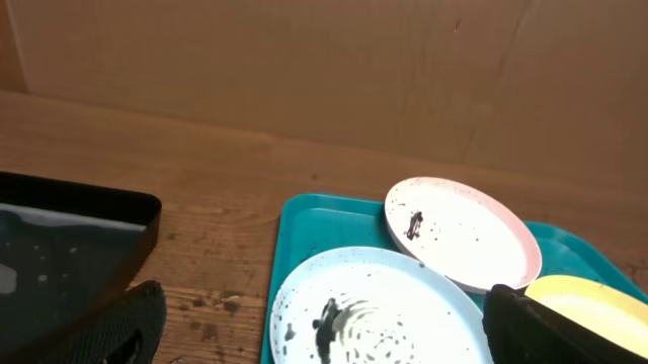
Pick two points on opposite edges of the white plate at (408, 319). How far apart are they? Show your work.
Real size ~ 18.1 cm
Opposite edges: (273, 305), (475, 305)
Apparent size = 475 - 273 = 202 px
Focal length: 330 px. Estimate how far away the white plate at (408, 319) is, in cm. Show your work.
Depth = focal length * real size / apparent size = 330 * 18.1 / 202 = 29.6 cm
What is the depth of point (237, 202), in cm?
40.8
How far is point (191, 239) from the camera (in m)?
0.339
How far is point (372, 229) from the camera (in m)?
0.402
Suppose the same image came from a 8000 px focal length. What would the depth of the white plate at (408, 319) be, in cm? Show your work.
Depth = focal length * real size / apparent size = 8000 * 18.1 / 202 = 716.8 cm
